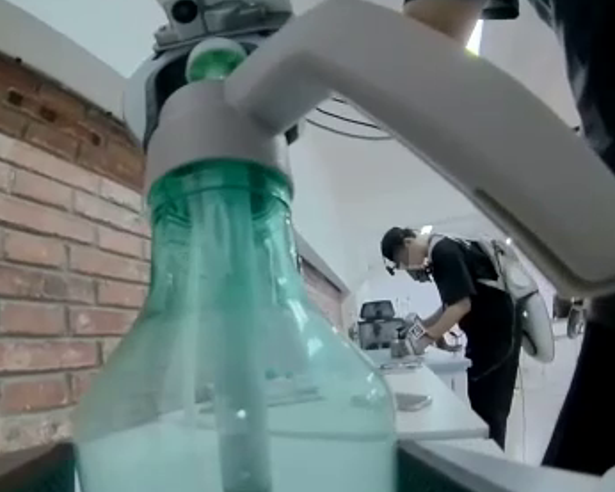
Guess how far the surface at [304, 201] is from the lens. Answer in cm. Roughly 155.5 cm.
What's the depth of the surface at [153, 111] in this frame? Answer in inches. I'd say 5.5 in.
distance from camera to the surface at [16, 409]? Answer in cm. About 18.6 cm from the camera.
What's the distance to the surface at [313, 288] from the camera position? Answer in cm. Somewhere near 196.8 cm.
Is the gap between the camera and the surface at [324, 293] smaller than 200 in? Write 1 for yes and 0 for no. 1
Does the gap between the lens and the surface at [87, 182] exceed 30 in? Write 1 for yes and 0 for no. 0
